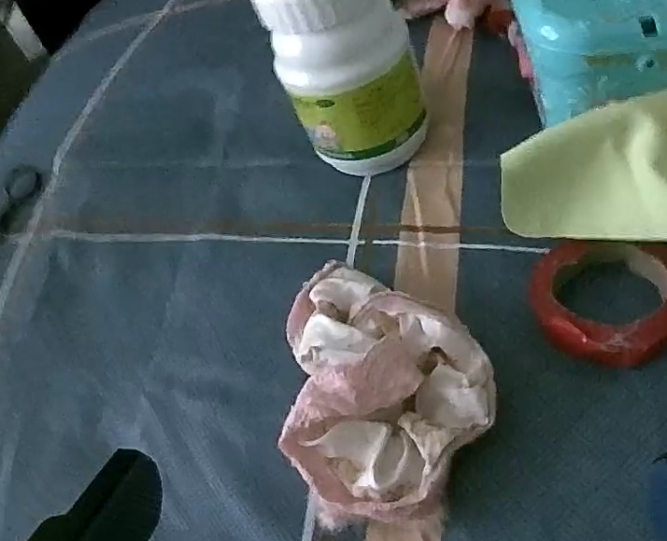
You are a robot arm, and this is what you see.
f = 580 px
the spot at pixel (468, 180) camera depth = 24.6cm
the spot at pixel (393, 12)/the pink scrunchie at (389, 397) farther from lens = The spot at pixel (393, 12)
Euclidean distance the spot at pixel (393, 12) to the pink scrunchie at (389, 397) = 15.3cm
